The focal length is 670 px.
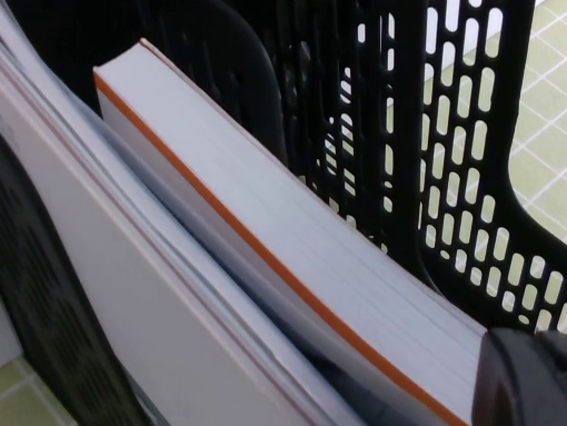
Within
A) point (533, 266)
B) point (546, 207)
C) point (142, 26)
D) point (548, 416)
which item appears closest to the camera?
point (548, 416)

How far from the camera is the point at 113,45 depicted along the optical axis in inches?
10.79

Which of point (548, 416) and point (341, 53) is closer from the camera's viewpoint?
point (548, 416)

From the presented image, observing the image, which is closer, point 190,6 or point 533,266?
point 190,6

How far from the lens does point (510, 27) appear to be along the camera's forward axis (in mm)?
324

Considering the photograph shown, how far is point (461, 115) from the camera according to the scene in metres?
0.385

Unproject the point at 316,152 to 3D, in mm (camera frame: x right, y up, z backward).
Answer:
(17, 32, -360)

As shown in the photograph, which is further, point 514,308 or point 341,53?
point 514,308

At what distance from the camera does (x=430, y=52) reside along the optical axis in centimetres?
36.9

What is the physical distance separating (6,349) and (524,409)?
0.397 meters

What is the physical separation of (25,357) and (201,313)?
0.333 m

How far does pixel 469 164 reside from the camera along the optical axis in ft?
1.284

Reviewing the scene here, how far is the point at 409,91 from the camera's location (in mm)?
287

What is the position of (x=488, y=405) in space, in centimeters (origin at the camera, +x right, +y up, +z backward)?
(3.2, -3.0, -10.6)

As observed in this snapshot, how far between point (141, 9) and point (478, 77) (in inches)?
7.36

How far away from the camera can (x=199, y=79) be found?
0.244 meters

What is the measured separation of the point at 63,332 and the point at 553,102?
1.645 feet

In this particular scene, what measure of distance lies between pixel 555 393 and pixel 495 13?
27.6 centimetres

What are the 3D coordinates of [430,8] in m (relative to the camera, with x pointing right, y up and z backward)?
(0.076, 0.106, -0.352)

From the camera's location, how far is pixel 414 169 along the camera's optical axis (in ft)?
1.026

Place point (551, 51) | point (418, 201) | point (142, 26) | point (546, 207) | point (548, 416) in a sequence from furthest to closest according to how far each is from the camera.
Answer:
point (551, 51)
point (546, 207)
point (418, 201)
point (142, 26)
point (548, 416)

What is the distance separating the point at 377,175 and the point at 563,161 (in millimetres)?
305

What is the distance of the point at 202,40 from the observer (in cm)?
22.9
